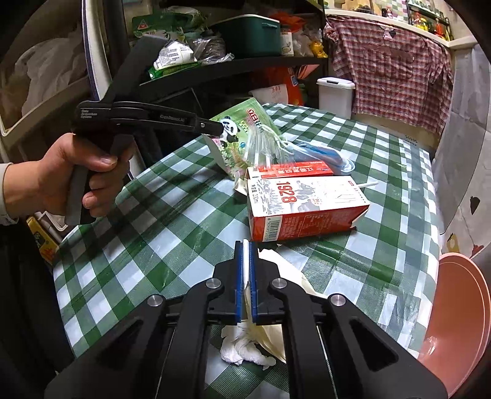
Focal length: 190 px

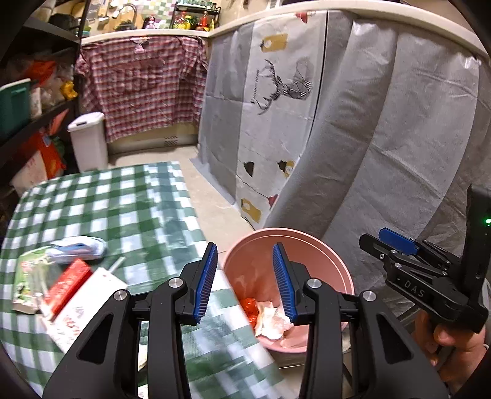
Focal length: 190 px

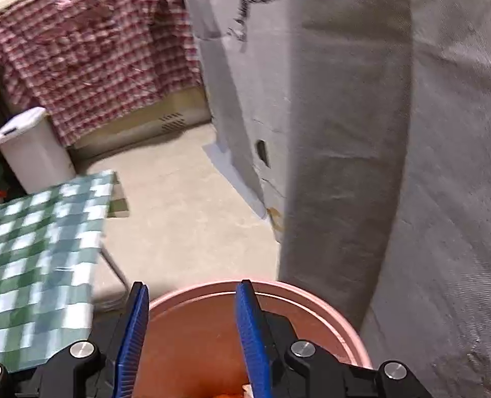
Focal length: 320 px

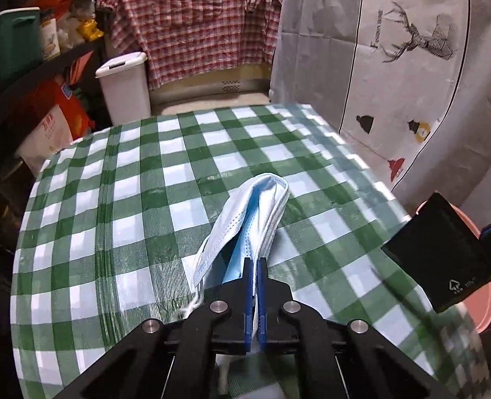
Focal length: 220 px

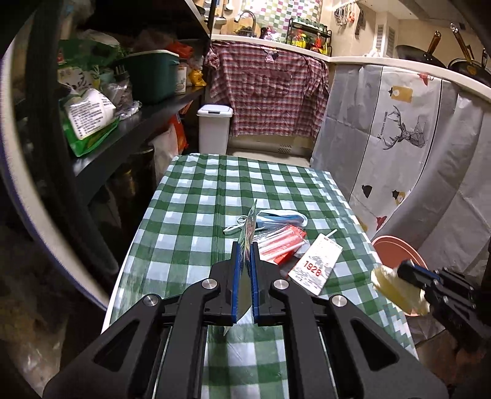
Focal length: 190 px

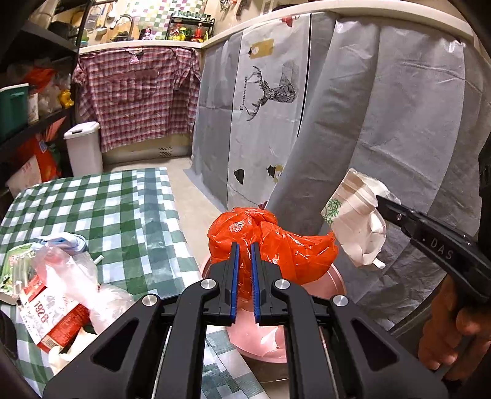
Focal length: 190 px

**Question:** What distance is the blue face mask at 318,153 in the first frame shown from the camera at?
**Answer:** About 24 cm.

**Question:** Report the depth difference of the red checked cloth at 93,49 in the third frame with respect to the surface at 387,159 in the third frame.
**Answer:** Roughly 73 cm.

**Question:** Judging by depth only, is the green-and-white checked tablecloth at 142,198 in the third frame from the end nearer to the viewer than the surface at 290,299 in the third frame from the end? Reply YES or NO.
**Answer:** NO

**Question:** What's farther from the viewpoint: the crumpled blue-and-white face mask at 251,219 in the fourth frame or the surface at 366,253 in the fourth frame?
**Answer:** The more distant is the surface at 366,253 in the fourth frame.

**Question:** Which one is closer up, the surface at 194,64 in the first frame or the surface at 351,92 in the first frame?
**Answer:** The surface at 194,64 in the first frame, it seems.

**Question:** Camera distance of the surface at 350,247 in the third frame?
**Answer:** I'd say 32 cm.

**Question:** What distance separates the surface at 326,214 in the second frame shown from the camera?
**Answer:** The surface at 326,214 in the second frame shown sits about 43 cm away.

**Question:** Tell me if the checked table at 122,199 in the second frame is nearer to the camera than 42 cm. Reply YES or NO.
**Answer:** YES

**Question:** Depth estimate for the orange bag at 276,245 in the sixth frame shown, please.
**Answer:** Estimated at 13 cm.

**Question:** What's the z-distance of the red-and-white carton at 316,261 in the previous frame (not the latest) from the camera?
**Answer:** Roughly 24 cm from the viewpoint.

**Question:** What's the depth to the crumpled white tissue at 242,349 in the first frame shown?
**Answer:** It's 10 cm away.

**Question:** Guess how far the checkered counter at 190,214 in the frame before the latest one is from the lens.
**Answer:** 34 cm, roughly.

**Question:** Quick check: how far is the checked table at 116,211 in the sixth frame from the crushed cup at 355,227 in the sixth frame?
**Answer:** I get 37 cm.

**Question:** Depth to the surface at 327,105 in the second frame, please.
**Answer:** The surface at 327,105 in the second frame sits about 33 cm away.

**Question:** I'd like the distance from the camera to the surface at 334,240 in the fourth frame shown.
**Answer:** About 18 cm from the camera.

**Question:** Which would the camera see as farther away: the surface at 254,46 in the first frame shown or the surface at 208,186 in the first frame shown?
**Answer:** I think the surface at 254,46 in the first frame shown.

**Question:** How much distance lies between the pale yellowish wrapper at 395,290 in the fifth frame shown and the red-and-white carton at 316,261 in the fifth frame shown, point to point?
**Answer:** Close to 12 cm.

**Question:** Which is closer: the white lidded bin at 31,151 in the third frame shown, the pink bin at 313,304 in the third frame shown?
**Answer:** I'd say the pink bin.

